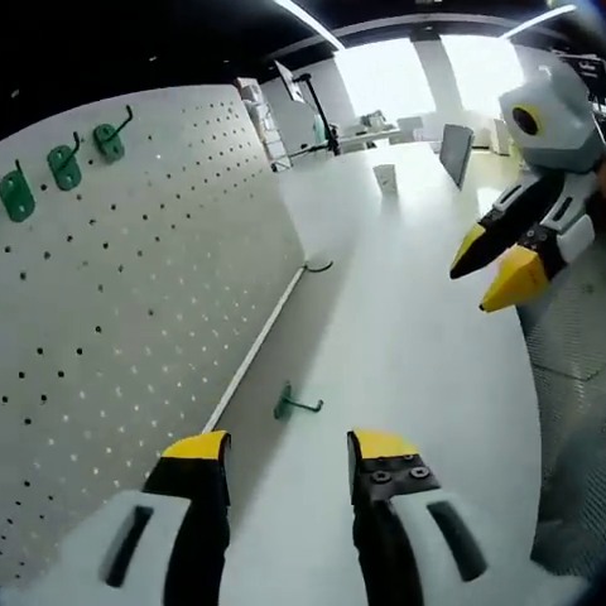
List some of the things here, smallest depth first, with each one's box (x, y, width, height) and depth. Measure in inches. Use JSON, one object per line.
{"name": "green pegboard hook", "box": [93, 105, 41, 58], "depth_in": 6.6}
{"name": "green pegboard hook", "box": [274, 381, 49, 39], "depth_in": 11.0}
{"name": "gray chair", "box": [439, 124, 34, 64], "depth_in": 25.4}
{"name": "white paper cup", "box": [374, 164, 24, 30], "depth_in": 26.5}
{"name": "gray chair", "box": [390, 116, 34, 29], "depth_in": 94.7}

